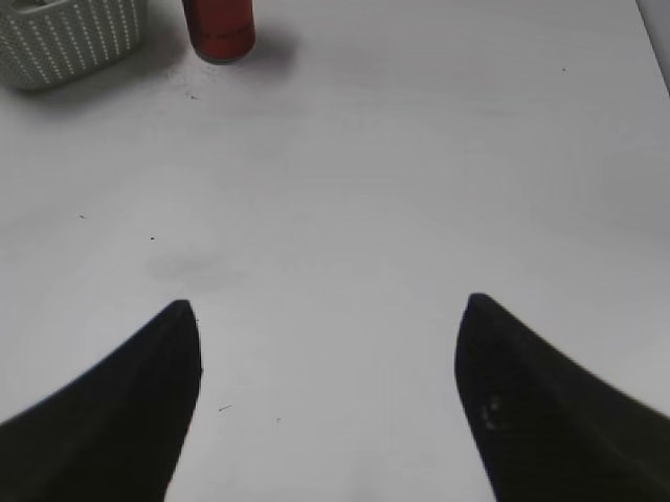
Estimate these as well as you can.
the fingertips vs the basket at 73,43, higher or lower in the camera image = lower
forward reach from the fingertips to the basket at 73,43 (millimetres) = 314
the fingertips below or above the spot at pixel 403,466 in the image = above
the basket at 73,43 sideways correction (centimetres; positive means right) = -19
